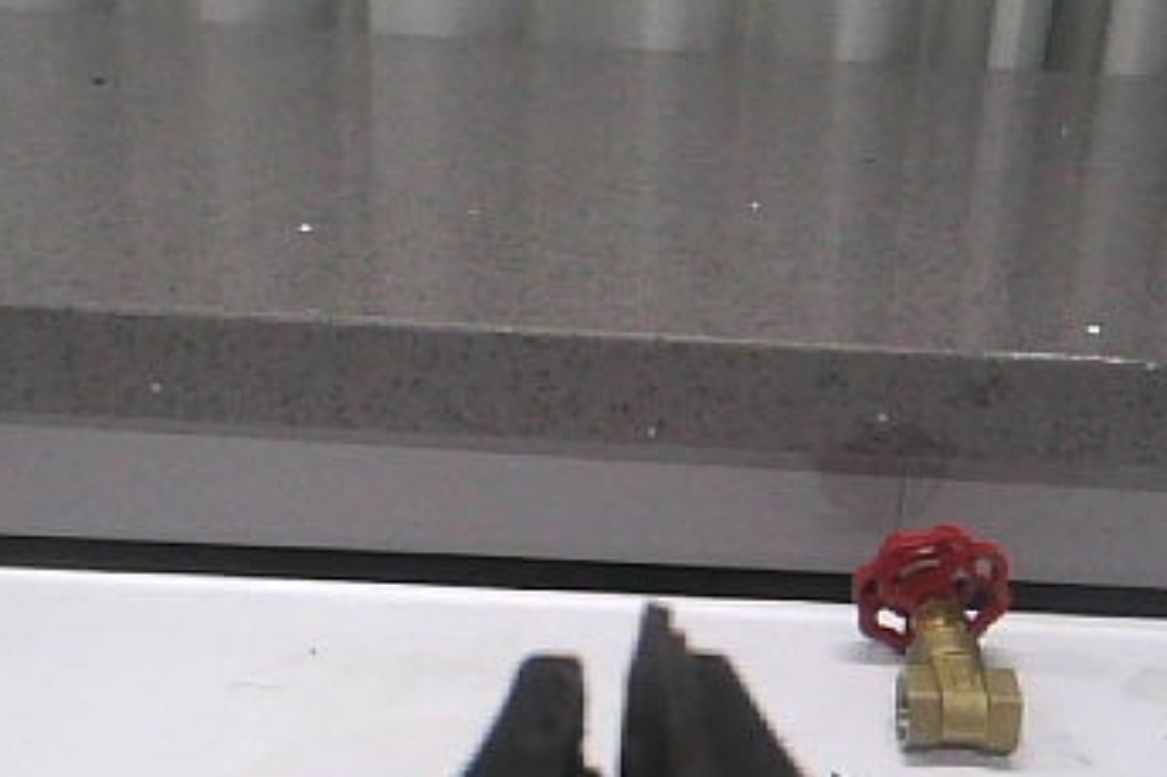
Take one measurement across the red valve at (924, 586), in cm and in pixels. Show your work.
Real size ~ 5.0 cm
Endpoints: (855, 599), (1008, 572)
Size in pixels = sqrt((1008 - 855)**2 + (599 - 572)**2) = 155 px
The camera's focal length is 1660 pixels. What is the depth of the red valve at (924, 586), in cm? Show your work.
Depth = focal length * real size / size in pixels = 1660 * 5.0 / 155 = 53.5 cm
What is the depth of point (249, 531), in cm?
58.5
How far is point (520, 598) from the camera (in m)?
0.58
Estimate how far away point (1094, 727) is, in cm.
51.9
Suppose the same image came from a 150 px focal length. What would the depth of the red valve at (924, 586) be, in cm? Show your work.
Depth = focal length * real size / size in pixels = 150 * 5.0 / 155 = 4.8 cm
